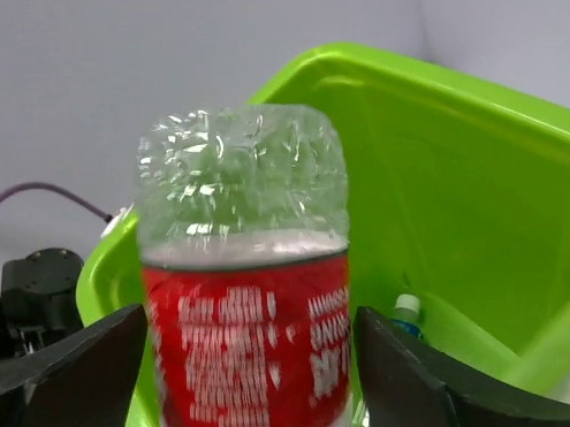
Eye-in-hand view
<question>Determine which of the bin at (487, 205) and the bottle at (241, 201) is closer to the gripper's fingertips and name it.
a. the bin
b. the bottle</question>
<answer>b</answer>
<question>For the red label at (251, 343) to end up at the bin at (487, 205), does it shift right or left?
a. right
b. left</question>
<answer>a</answer>
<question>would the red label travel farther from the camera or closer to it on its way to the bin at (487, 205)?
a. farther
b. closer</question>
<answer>a</answer>
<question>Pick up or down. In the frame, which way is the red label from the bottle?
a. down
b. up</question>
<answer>a</answer>
